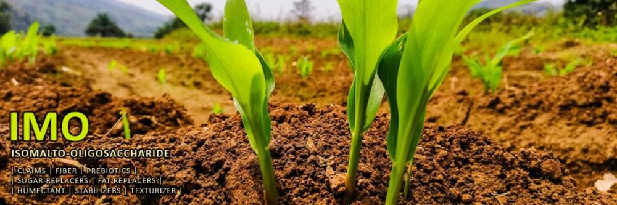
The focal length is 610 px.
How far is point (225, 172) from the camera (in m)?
0.894
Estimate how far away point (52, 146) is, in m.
0.920
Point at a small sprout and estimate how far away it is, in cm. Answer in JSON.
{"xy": [493, 64], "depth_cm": 160.7}
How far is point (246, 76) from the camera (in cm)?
77.9
